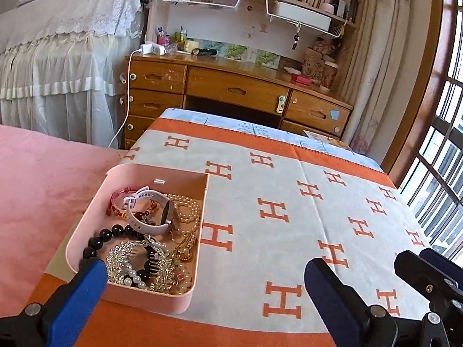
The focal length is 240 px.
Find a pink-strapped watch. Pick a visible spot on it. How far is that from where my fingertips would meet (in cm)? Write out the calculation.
Where the fingertips would meet: at (202, 255), depth ≈ 13.1 cm
Pink-strapped watch: at (146, 194), depth ≈ 30.0 cm
Forward = object depth - fingertip depth = 30.0 - 13.1 = 16.9 cm
Right of the fingertips ≈ -7.4 cm
Down from the fingertips ≈ -3.5 cm
Total distance = √(forward² + right² + down²) = √(16.9² + (-7.4)² + (-3.5)²) = 18.8 cm
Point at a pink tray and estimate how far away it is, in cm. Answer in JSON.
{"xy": [188, 183], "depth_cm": 32.1}
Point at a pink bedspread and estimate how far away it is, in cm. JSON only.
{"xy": [6, 188], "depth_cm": 46.0}
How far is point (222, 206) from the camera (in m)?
0.338
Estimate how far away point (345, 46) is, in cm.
99.0
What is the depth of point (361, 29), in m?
0.782
